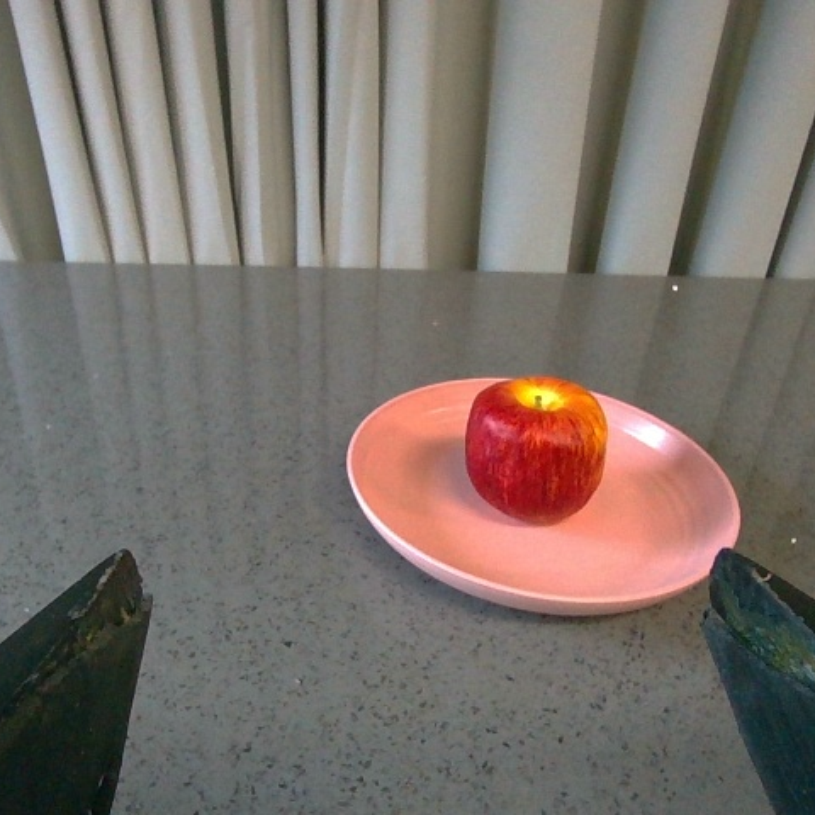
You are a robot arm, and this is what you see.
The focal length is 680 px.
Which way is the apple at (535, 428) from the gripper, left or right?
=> Right, as far as I can tell.
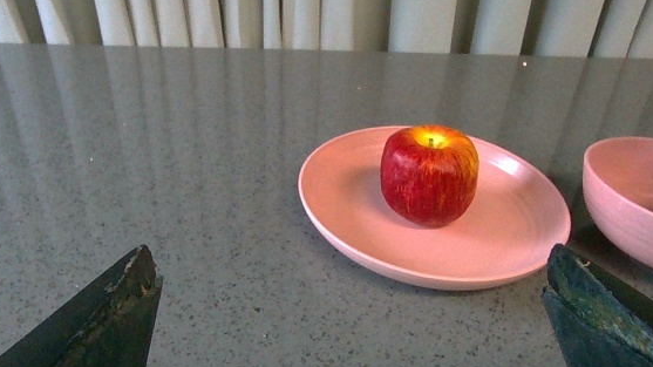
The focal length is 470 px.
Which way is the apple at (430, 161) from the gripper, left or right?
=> Right, as far as I can tell.
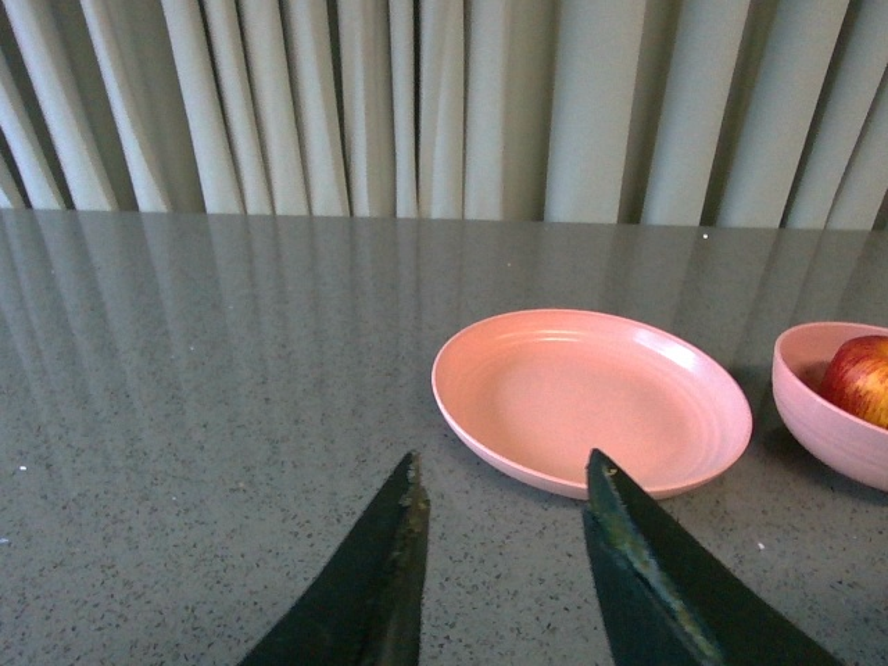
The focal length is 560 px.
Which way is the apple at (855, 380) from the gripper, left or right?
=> Right, as far as I can tell.
